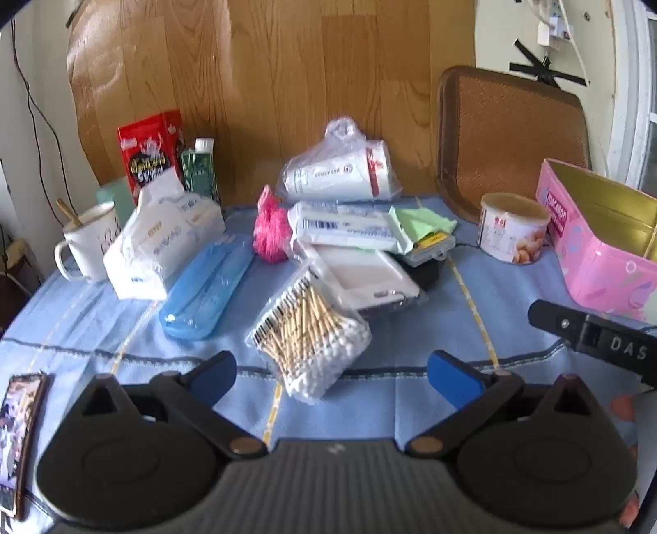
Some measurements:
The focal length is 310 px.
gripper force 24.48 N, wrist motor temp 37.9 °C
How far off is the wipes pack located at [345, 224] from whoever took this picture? 26.6 centimeters.
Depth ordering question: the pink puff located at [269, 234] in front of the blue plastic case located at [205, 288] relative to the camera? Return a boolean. False
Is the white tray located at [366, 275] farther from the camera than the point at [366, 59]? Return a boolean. False
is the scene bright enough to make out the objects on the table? Yes, it's well lit.
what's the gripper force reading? The gripper force reads 24.48 N.
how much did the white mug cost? Can't tell from a photo.
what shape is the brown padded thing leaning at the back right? It's a rectangle with rounded corners.
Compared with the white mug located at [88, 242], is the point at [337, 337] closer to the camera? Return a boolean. True
